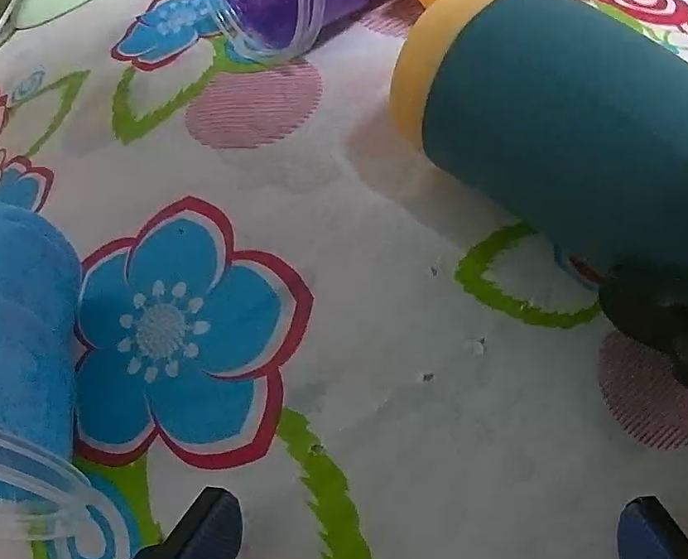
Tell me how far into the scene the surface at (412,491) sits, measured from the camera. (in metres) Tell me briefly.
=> In this image, the depth of the surface at (412,491) is roughly 0.115m.
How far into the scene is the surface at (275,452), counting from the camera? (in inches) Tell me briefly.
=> The surface at (275,452) has a depth from the camera of 5.0in.
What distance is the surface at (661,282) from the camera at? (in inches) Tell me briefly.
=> The distance from the camera to the surface at (661,282) is 3.5in.
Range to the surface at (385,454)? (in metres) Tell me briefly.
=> From the lens, the surface at (385,454) is about 0.121m away.
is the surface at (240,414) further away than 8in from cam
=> No
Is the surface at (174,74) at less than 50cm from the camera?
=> Yes
